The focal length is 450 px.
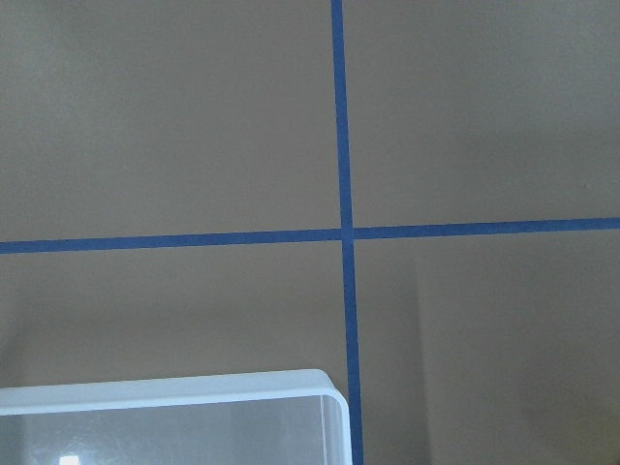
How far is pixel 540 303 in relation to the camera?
1.227 feet

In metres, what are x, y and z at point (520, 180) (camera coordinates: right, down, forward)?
(0.178, -0.046, 0.382)

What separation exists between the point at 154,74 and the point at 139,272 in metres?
0.172

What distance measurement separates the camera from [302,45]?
39.3 centimetres

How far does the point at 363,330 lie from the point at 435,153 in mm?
162

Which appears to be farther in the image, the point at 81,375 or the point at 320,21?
the point at 320,21

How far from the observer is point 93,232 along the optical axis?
380mm

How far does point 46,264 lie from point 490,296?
0.373 m

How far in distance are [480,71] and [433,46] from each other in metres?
0.047

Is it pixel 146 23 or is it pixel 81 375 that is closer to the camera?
pixel 81 375

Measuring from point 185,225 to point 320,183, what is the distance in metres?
0.119

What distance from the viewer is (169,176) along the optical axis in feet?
1.260

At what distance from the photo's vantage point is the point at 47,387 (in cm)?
35.2

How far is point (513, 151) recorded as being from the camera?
384mm

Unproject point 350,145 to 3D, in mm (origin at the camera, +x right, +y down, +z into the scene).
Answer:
(34, -77, 386)

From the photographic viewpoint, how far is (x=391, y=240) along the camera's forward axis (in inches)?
14.91

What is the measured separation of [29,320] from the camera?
37.5 cm

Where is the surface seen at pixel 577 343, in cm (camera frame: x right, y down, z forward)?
(22.1, 8.9, 37.1)

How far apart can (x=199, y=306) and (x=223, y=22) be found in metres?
0.247

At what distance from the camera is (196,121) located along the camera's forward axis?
0.388m
